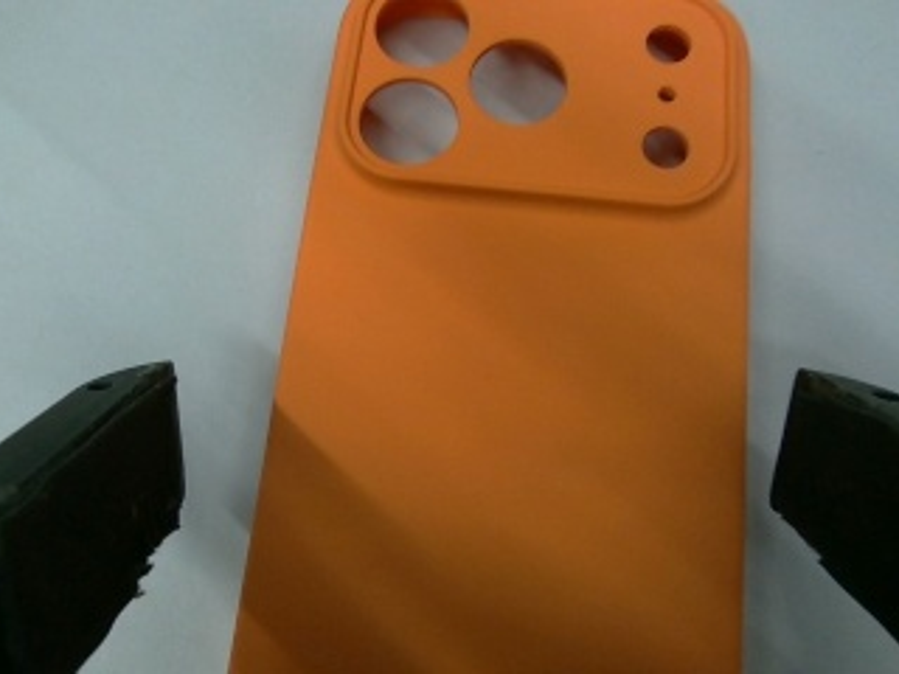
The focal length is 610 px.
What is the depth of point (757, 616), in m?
0.101
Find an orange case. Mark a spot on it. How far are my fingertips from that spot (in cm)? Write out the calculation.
Where the fingertips would meet: at (463, 372), depth ≈ 11.2 cm
Orange case: at (501, 512), depth ≈ 8.0 cm
Ahead = object depth - fingertip depth = 8.0 - 11.2 = -3.2 cm
Right of the fingertips ≈ 0.2 cm
Down from the fingertips ≈ 1.6 cm
Total distance = √(ahead² + right² + down²) = √((-3.2)² + 0.2² + 1.6²) = 3.6 cm
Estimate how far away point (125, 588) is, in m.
0.073
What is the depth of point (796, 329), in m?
0.109
